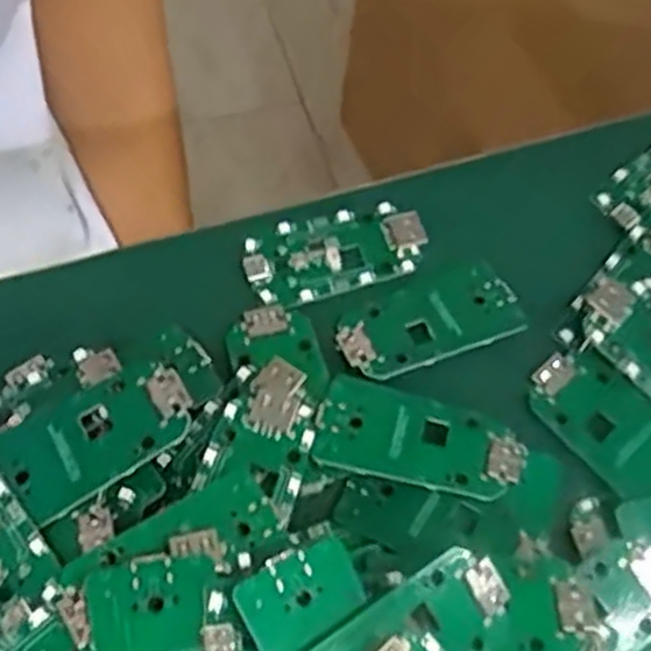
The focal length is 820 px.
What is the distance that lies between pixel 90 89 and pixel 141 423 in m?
0.231

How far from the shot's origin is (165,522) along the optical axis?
0.724 ft

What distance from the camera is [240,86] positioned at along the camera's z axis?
1.212 meters

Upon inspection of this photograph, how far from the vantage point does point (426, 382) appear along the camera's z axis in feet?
0.876

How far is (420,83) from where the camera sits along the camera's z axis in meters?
0.641

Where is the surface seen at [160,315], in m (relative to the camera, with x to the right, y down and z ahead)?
(-0.055, -0.003, 0.273)

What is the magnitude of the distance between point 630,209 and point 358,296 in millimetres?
108

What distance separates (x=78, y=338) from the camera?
0.261m

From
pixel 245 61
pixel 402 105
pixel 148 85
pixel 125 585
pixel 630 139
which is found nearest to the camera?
pixel 125 585

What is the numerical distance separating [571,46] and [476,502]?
0.336 m

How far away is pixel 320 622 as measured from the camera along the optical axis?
0.659 feet

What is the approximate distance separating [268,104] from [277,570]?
3.552 ft

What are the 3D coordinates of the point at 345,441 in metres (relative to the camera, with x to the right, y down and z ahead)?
(0.006, 0.036, 0.251)

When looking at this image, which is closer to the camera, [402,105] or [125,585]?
[125,585]

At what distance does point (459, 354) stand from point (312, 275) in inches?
2.27

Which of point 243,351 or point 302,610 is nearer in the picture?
point 302,610

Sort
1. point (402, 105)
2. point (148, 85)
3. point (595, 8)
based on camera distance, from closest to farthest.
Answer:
point (148, 85) → point (595, 8) → point (402, 105)

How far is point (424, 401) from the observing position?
261mm

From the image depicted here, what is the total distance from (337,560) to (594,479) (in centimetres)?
9.7

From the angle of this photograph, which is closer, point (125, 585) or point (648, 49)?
point (125, 585)

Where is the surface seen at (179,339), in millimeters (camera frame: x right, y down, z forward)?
(-47, 5, 269)

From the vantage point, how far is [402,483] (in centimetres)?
24.7

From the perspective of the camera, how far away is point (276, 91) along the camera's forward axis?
121.0 centimetres
